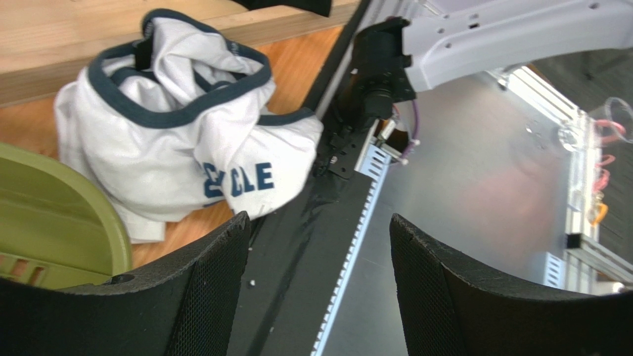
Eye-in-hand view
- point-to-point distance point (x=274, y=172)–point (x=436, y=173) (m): 0.289
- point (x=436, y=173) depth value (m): 0.506
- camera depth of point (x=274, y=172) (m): 0.332
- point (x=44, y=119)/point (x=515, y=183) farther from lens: point (x=515, y=183)
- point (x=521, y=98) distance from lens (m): 0.642
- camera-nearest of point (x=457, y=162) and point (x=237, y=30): point (x=237, y=30)
